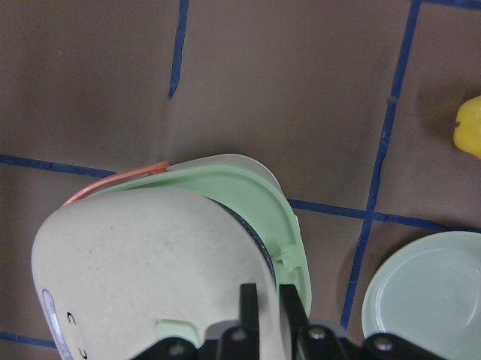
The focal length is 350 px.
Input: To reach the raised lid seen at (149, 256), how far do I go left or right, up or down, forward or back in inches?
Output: left: 2.5 / up: 0.5 / forward: 1.4
